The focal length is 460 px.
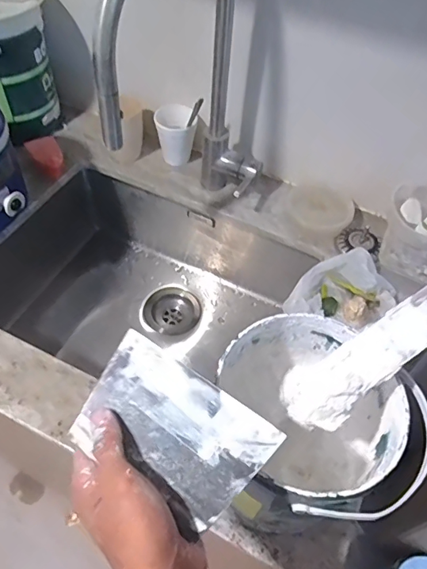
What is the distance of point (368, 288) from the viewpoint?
0.68m

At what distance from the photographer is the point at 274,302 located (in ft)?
3.12

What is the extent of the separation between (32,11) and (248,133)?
409 millimetres

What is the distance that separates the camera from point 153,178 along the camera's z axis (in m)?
0.85

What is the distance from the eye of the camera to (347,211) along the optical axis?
76.8 centimetres

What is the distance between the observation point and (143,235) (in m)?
1.00

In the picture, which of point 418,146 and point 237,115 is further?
point 237,115

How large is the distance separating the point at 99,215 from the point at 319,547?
766 millimetres

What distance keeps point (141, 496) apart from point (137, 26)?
0.73 meters

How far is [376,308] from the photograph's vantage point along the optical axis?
0.70 m

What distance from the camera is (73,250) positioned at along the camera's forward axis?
43.90 inches

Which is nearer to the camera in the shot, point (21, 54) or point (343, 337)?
point (343, 337)

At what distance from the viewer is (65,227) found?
1.10 metres

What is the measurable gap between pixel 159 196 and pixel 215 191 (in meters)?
0.10

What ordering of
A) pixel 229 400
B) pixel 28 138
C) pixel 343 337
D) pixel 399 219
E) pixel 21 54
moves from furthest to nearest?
pixel 28 138 > pixel 21 54 > pixel 399 219 > pixel 343 337 > pixel 229 400

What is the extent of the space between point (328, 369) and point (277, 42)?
1.827ft

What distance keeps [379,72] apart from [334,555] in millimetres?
655

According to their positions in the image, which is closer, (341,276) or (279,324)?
(279,324)

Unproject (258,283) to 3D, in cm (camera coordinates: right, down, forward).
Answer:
(9.2, -0.2, 94.8)

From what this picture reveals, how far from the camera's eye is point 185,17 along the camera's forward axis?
73.6cm

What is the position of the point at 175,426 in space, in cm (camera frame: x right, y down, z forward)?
(-2.8, 10.4, 33.2)

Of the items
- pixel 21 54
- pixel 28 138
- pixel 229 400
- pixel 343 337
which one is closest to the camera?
pixel 229 400

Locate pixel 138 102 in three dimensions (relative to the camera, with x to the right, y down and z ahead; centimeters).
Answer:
(-13.9, -34.2, 85.5)
